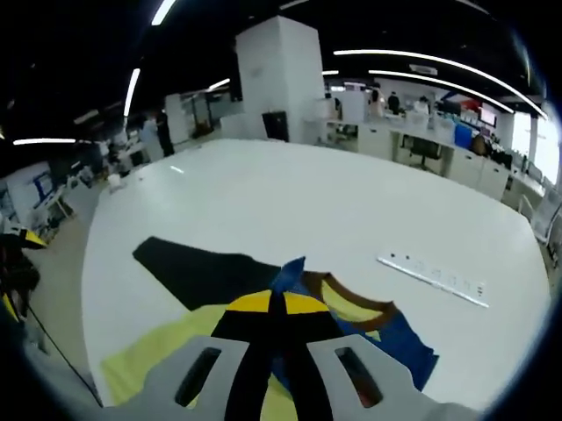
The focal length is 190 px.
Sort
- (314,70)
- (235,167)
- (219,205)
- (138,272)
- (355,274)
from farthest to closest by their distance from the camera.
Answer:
(314,70) > (235,167) > (219,205) > (138,272) > (355,274)

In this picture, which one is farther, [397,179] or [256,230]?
[397,179]

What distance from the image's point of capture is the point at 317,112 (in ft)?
7.358

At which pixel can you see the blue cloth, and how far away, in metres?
(288,274), 0.130 metres

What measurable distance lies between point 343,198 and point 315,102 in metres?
2.234

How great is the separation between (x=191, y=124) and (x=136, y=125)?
225.1 cm

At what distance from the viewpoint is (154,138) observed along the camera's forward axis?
13.543 ft

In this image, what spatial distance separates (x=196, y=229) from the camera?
43.9 centimetres

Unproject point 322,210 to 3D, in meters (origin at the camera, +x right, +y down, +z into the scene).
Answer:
(0.111, 0.000, 0.453)

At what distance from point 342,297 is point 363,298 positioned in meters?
0.032

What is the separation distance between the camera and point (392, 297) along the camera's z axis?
0.756 feet

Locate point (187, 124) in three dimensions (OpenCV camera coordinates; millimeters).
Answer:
(-3198, -3038, 5514)

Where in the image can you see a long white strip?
(432,279)

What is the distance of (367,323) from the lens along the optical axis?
0.203 meters

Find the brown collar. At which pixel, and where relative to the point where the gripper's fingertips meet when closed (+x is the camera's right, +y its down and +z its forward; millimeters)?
[351, 298], offset (100, 78, 115)

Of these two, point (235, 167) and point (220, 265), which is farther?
point (235, 167)

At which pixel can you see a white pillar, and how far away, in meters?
[281, 79], 2.177 meters

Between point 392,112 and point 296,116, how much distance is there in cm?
390.5

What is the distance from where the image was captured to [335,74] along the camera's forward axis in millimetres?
5243

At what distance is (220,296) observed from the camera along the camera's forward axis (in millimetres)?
272

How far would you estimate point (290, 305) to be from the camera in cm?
9.1
